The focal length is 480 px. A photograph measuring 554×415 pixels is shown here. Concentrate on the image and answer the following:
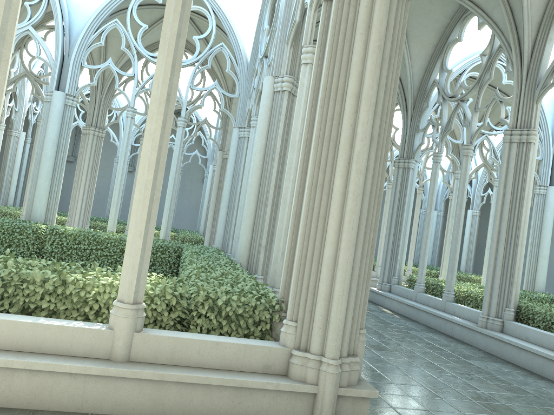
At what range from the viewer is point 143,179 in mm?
3847

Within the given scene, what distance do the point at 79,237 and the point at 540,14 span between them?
406 inches

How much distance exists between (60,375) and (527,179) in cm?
815

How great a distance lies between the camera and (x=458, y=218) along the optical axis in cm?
1053

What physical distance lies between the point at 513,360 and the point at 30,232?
32.1 feet

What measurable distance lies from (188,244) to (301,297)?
705cm

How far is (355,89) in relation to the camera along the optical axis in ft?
13.3

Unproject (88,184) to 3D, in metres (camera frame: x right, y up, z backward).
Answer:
(-6.28, 0.77, -16.03)

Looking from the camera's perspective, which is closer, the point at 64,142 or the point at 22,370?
the point at 22,370

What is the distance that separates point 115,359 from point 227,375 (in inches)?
34.5

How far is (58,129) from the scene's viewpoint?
37.5 feet

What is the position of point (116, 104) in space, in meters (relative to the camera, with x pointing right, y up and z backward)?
(-8.16, 5.24, -24.41)

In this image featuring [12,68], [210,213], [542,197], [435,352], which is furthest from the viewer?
[12,68]

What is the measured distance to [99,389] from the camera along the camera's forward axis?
3.57m

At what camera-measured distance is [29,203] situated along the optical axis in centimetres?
1145

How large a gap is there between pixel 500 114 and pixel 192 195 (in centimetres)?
2186

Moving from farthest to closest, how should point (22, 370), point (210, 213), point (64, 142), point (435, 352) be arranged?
point (210, 213), point (64, 142), point (435, 352), point (22, 370)

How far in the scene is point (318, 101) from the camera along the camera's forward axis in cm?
456

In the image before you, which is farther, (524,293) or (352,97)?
(524,293)

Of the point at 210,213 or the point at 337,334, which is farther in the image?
the point at 210,213

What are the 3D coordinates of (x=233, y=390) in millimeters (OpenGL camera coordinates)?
(-338, -1443, -3770)

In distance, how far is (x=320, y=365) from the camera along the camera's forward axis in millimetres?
3907

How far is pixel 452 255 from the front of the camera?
10493mm
